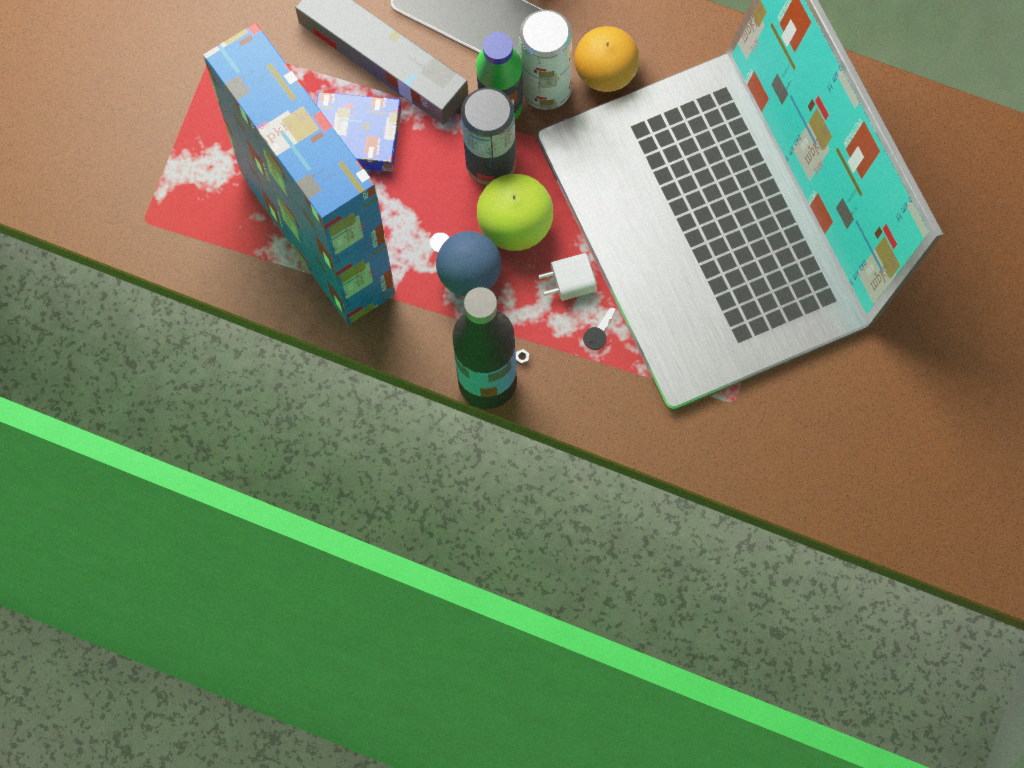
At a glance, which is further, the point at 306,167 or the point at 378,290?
the point at 378,290

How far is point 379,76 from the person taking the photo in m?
2.52

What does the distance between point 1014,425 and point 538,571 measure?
98.8cm

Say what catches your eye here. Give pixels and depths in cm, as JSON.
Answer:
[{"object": "box", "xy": [302, 172], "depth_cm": 218.4}, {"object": "plug", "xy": [571, 277], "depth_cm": 243.2}]

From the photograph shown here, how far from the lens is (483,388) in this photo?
2.35m

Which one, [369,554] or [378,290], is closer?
[369,554]

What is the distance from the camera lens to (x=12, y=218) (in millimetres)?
2488

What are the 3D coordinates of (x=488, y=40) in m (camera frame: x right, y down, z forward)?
(-0.024, -0.344, 2.389)

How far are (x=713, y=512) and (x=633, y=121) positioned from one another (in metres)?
0.90

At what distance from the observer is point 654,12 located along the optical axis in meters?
2.55

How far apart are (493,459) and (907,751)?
26.89 inches

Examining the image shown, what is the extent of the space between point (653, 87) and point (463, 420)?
35.69 inches

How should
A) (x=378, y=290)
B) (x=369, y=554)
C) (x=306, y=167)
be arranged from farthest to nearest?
1. (x=378, y=290)
2. (x=306, y=167)
3. (x=369, y=554)

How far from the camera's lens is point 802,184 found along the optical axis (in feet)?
8.05

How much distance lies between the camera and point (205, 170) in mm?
2501

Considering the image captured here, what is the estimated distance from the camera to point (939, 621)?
3.21 m

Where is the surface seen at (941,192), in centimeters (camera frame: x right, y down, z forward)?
(44.7, -19.9, 247.8)

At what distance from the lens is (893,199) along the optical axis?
7.505ft
